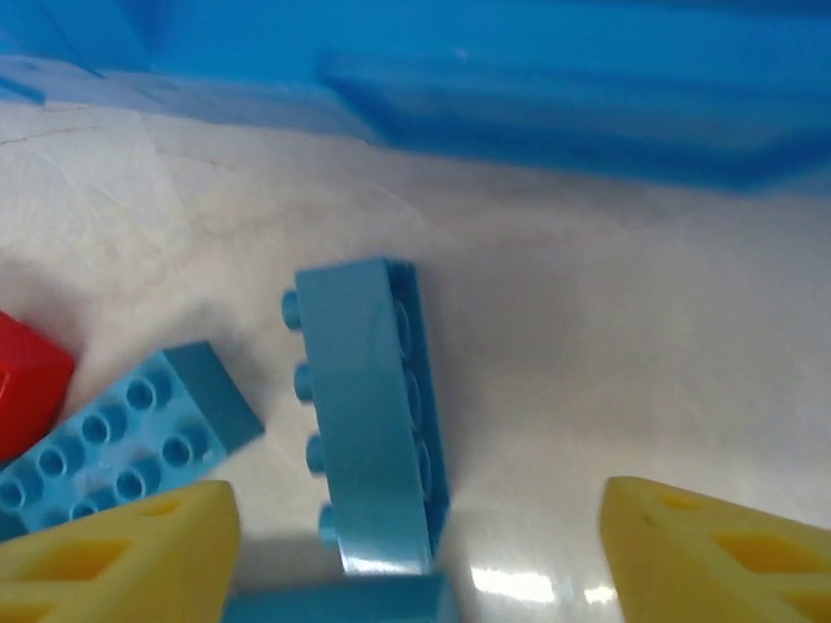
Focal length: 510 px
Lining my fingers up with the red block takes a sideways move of 10 cm to the left.
